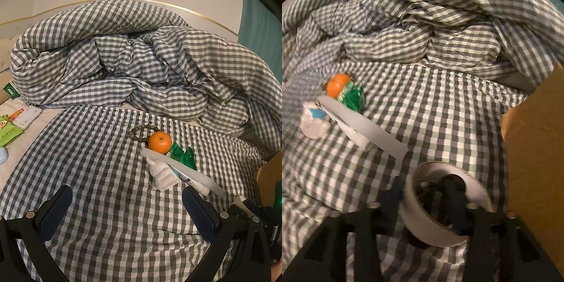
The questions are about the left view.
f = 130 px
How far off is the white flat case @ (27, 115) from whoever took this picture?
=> Maybe 31.6 centimetres.
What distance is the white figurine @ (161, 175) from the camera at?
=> I'd estimate 23.6 centimetres.
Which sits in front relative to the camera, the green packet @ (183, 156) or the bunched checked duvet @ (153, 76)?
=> The green packet, by the look of it.
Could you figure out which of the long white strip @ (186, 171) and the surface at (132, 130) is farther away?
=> I think the surface at (132, 130).
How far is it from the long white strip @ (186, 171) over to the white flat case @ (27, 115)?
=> ~48.9 centimetres
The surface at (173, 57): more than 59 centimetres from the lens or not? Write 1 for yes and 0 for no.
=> 0
